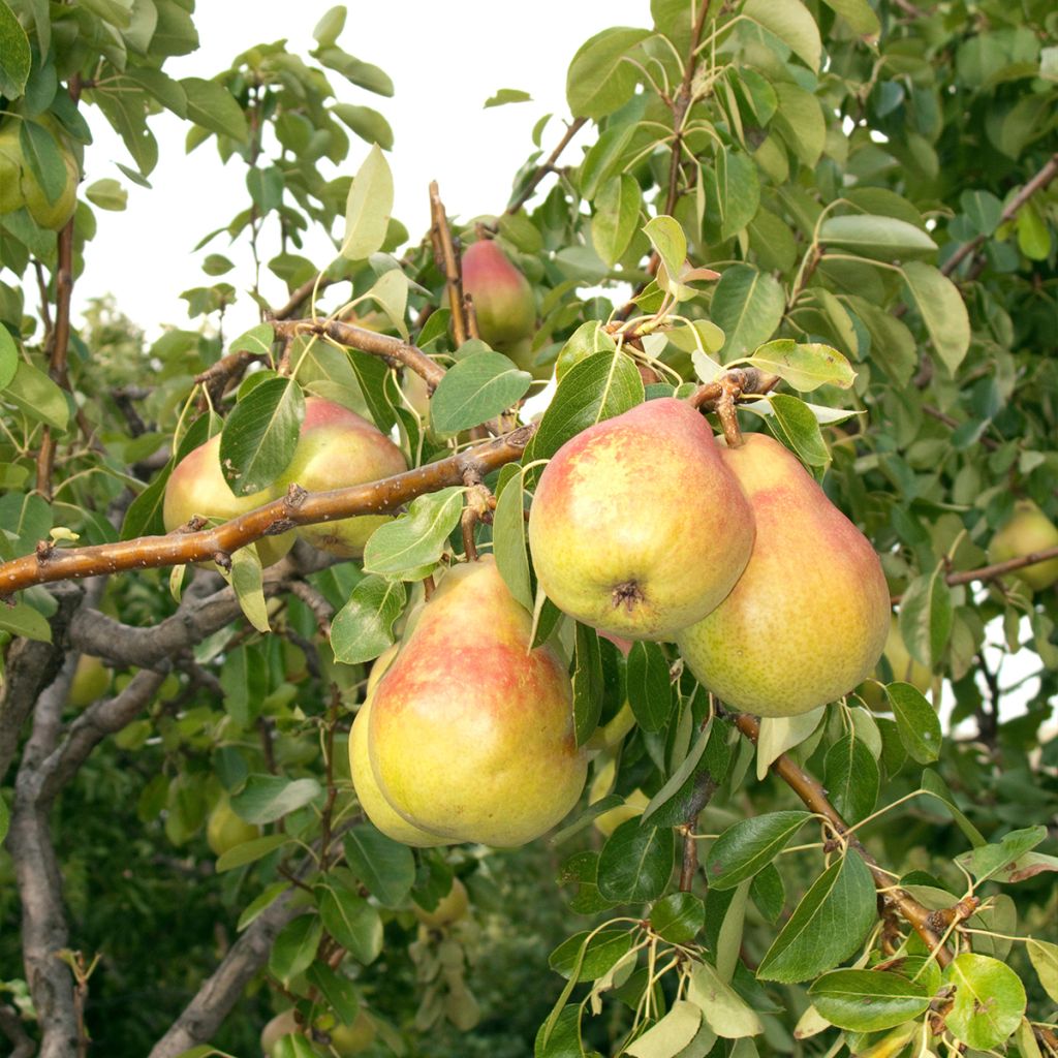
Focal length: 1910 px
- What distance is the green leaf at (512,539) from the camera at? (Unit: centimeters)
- About 63.8 centimeters.
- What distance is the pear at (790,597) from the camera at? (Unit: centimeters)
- About 61.0 centimeters.
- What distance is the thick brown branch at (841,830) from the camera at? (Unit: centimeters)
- About 69.4 centimeters.
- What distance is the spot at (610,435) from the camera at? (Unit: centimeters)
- About 59.3 centimeters.
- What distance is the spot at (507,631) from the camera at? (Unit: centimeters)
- About 67.3 centimeters.
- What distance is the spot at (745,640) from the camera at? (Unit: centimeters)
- About 61.2 centimeters.
